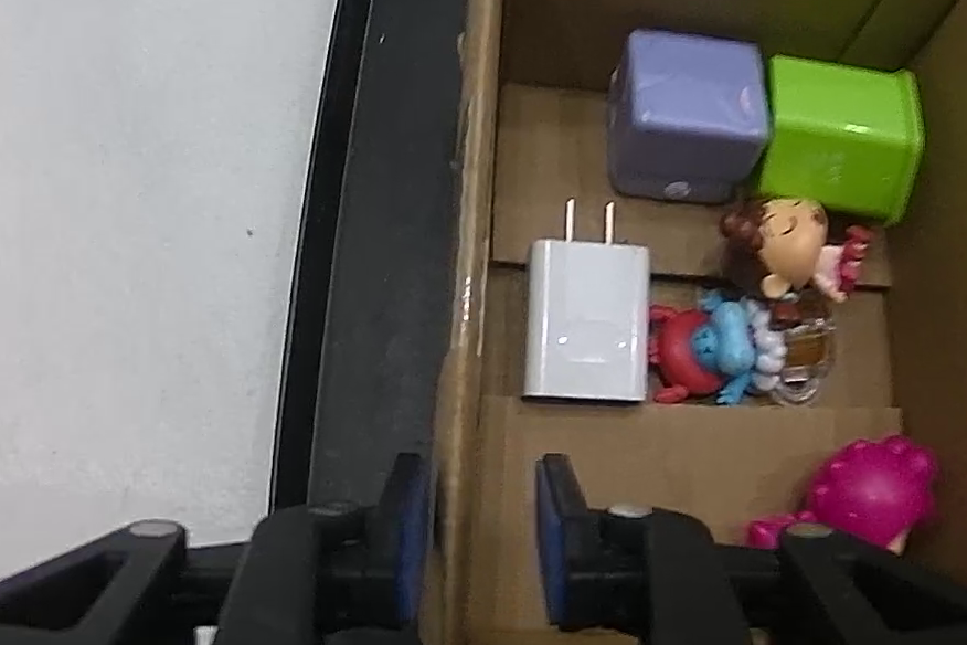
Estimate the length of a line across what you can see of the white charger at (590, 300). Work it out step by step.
Physical span ~ 3.3 cm
Edge pixels: (529, 298), (647, 302)
Span in pixels = sqrt((647 - 529)**2 + (302 - 298)**2) = 118 px
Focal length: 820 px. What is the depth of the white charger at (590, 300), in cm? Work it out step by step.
Depth = focal length * physical span / span in pixels = 820 * 3.3 / 118 = 22.9 cm
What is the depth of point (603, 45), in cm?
24.9
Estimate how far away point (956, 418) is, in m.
0.201
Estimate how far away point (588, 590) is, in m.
0.095
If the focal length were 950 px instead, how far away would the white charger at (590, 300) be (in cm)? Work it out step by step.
Depth = focal length * physical span / span in pixels = 950 * 3.3 / 118 = 26.6 cm
